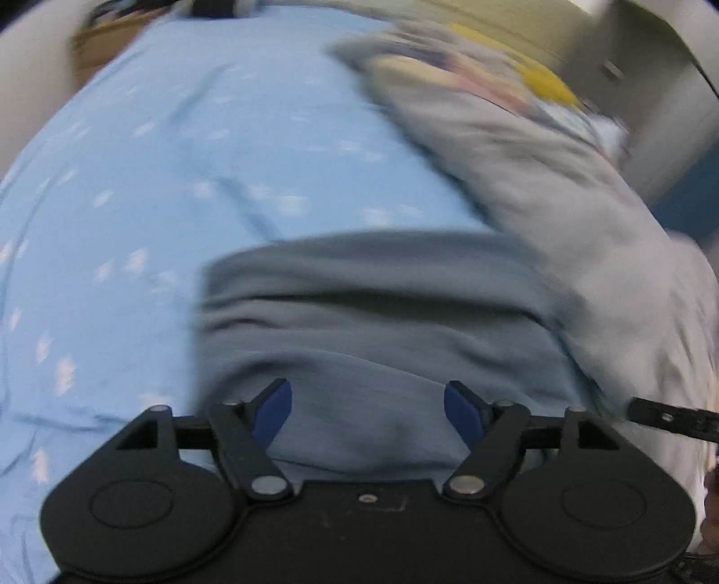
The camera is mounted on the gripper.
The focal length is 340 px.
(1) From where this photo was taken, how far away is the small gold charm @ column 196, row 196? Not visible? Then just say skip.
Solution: skip
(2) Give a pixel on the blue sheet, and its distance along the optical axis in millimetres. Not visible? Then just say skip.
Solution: column 135, row 202, 318 millimetres
